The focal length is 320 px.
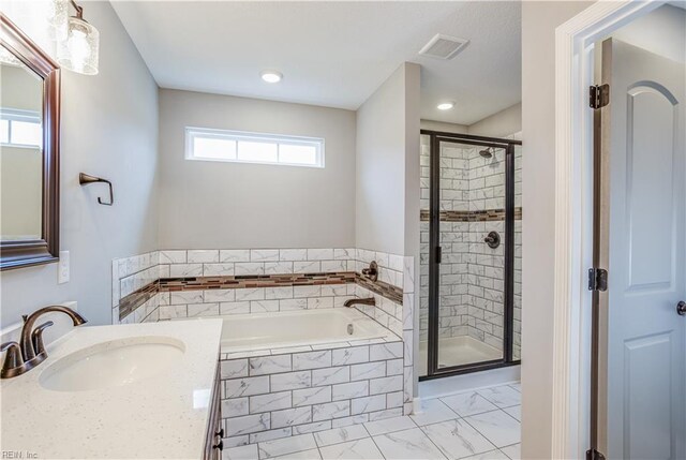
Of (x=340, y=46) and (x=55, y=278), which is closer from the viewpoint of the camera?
(x=55, y=278)

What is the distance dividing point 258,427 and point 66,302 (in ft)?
4.30

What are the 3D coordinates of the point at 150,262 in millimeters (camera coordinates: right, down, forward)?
(-1541, 258, 2588)

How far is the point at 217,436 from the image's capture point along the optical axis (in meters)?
1.04

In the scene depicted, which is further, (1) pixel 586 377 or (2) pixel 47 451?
(1) pixel 586 377

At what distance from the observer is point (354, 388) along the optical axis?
2.23 m

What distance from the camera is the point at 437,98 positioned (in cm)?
301

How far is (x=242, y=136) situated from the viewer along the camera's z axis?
10.1 feet

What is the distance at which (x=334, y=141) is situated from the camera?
10.8 ft

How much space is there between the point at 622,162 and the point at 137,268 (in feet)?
9.09

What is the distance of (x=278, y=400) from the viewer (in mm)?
2070

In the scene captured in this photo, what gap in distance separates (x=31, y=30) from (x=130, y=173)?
3.50ft

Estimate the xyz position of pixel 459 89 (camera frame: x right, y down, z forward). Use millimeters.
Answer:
(1019, -1230, 2830)

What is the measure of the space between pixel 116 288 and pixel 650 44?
3.01m

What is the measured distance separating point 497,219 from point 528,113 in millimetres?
1821

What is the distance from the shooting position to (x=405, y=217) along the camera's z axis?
237 centimetres

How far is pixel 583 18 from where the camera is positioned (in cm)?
117

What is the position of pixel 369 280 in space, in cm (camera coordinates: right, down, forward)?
(24, 46, 293)

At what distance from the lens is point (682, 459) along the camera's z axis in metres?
1.45

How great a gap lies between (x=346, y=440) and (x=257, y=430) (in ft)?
1.85

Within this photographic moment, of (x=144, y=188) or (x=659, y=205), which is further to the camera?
(x=144, y=188)

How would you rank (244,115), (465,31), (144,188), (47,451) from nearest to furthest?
(47,451)
(465,31)
(144,188)
(244,115)

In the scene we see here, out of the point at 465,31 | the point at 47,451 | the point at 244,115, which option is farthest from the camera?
the point at 244,115
